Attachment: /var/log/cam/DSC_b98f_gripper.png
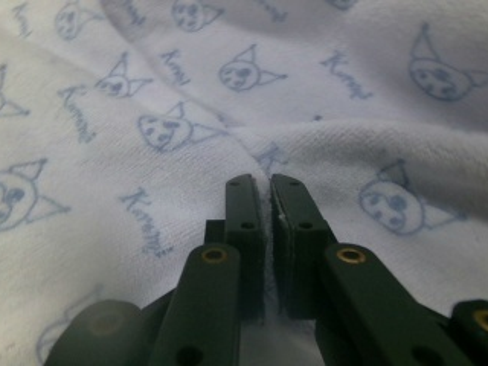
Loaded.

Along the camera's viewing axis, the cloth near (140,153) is 4.5 inches out.
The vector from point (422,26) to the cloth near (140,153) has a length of 4.0 inches.
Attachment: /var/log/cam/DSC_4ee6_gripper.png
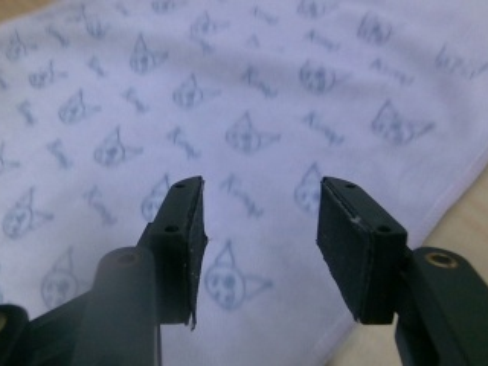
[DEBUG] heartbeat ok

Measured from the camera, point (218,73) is 8.9 inches away.
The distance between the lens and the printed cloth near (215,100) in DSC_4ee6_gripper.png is 8.4 inches.
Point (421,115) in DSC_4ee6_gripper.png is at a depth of 7.3 inches.
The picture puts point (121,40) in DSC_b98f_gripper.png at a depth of 6.5 inches.
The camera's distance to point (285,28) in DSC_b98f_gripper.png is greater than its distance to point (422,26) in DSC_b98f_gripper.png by 1.7 inches.
